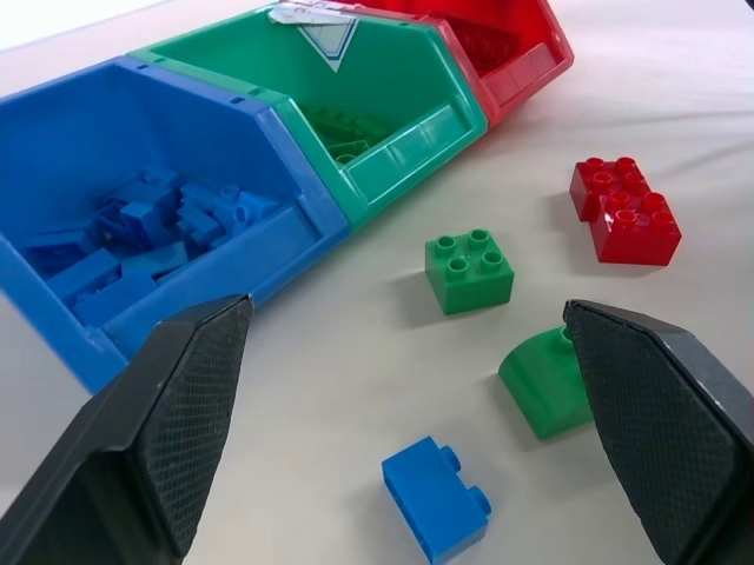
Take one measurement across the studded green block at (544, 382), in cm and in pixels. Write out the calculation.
Real span ≈ 3.5 cm
Opposite edges: (527, 340), (564, 431)
Span in the image = √((564 − 527)² + (431 − 340)²) = 98 px
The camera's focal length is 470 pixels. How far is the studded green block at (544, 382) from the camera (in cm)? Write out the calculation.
Distance = focal length × real span ÷ span in the image = 470 × 3.5 ÷ 98 = 16.8 cm
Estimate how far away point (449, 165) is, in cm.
29.2
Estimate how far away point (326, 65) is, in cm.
31.7
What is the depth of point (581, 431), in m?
0.160
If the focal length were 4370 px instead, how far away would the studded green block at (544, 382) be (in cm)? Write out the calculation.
Distance = focal length × real span ÷ span in the image = 4370 × 3.5 ÷ 98 = 156.1 cm
